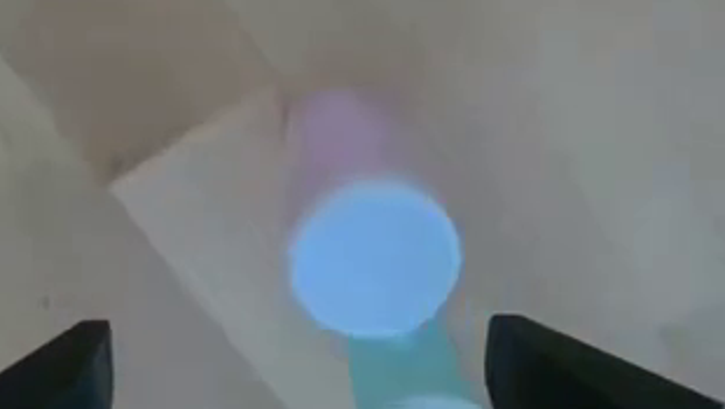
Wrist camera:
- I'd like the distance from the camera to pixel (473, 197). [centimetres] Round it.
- About 18 centimetres.
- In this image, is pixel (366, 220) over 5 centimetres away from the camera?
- Yes.
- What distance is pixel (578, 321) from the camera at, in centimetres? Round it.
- About 20 centimetres.
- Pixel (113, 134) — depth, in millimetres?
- About 166 millimetres.
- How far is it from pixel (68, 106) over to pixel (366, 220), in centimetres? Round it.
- About 8 centimetres.
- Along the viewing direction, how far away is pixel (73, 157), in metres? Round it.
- About 0.17 metres.
